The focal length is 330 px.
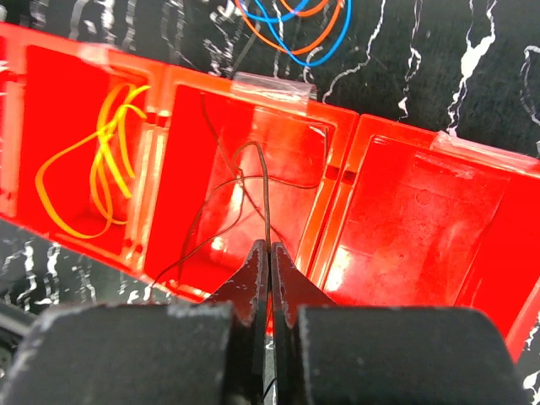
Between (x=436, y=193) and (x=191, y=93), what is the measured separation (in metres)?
0.187

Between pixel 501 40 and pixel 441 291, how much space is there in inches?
7.12

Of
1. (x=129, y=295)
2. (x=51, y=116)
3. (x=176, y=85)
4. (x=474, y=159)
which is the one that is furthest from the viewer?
(x=129, y=295)

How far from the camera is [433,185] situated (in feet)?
0.794

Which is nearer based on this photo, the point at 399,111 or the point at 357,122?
the point at 357,122

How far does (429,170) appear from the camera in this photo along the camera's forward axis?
0.241 meters

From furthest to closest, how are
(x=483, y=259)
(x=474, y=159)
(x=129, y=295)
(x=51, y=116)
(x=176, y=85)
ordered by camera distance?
1. (x=129, y=295)
2. (x=51, y=116)
3. (x=483, y=259)
4. (x=176, y=85)
5. (x=474, y=159)

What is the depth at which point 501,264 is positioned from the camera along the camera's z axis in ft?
0.686

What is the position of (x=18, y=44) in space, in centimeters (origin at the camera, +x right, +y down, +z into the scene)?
(-17.7, -11.2, 22.7)

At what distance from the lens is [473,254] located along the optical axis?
0.242 m

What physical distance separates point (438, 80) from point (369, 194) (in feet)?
0.306

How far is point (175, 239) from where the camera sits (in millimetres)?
269

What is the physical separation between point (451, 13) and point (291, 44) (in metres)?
0.112

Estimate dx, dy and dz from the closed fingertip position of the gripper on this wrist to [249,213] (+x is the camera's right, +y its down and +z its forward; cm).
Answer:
(-1.9, -1.3, 13.7)

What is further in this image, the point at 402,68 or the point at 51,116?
the point at 51,116

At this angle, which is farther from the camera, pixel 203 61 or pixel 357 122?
pixel 203 61

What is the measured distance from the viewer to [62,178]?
0.288 m

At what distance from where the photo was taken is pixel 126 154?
303 mm

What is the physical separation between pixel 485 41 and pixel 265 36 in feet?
0.511

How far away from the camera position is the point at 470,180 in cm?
23.4

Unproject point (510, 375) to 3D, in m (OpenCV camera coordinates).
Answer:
(0.022, 0.016, 0.030)

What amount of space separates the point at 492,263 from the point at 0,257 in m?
0.496

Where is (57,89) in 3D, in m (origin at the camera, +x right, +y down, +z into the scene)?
(-0.169, -0.091, 0.256)

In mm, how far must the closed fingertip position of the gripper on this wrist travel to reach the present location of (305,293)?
62

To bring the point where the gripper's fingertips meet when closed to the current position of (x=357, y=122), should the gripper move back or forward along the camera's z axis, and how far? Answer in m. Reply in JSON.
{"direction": "forward", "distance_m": 0.029}

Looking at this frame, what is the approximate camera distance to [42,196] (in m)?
0.260

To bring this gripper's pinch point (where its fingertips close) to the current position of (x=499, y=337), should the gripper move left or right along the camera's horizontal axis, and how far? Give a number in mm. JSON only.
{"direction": "right", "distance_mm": 24}
